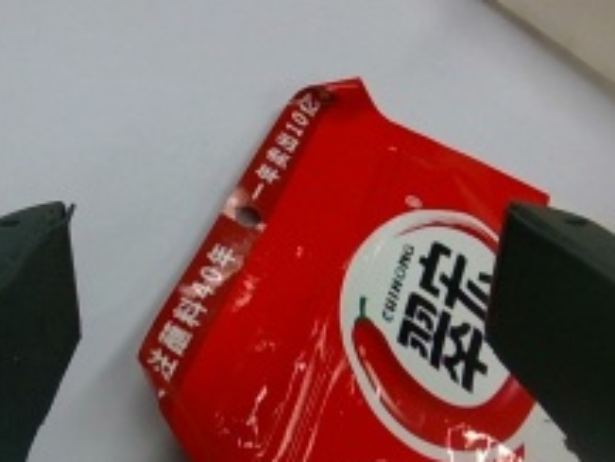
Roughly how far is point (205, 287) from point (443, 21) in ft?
0.644

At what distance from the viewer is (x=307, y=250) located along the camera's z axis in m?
0.183

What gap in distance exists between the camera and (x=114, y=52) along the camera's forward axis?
0.712 ft

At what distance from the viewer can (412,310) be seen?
0.184m

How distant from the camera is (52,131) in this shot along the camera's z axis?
0.610 ft

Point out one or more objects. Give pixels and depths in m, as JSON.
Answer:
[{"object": "red sauce packet", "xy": [409, 403], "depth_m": 0.162}]

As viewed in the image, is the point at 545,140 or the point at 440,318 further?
the point at 545,140

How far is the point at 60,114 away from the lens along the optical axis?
19.1 cm

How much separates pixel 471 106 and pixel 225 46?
103 mm

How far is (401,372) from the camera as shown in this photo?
0.549 ft

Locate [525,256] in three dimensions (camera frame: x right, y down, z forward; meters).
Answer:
(0.034, 0.004, 0.102)

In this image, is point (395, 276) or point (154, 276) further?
point (395, 276)

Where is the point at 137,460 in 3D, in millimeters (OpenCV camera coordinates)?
(-39, 53, 134)

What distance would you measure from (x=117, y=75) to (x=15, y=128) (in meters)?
0.043

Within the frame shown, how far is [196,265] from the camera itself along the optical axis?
164 mm

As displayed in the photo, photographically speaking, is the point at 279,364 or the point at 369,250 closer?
the point at 279,364

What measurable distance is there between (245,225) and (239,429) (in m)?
0.062

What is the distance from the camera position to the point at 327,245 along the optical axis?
18.8 cm
